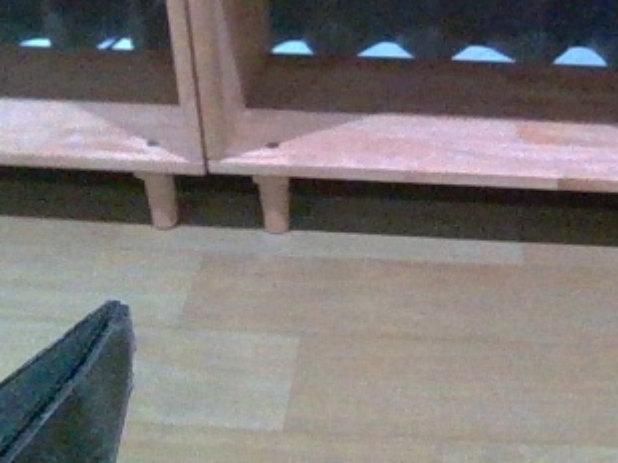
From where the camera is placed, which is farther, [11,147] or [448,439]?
[11,147]

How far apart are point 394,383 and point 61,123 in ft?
1.766

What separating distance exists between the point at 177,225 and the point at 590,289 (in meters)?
0.495

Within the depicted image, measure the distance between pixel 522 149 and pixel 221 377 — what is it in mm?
437

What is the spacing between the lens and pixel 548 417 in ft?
2.453

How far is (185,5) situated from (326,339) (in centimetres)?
38.0

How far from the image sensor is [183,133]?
0.996 metres

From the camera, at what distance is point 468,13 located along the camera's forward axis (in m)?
1.032

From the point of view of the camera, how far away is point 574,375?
78.5cm

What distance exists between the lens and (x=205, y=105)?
917 mm

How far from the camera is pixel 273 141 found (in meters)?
0.985

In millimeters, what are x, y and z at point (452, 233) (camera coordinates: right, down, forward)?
(173, 2, 955)

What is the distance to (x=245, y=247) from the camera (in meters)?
0.951

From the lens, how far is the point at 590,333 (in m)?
0.827

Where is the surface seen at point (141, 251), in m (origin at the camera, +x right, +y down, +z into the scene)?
(-0.192, 0.021, 0.953)

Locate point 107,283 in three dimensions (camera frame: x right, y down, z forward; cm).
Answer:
(-22.1, 5.5, 91.7)

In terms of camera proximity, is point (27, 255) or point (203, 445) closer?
point (203, 445)

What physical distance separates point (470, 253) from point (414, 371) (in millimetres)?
190

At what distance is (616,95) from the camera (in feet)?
3.240

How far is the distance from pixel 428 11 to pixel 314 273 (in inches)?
15.57
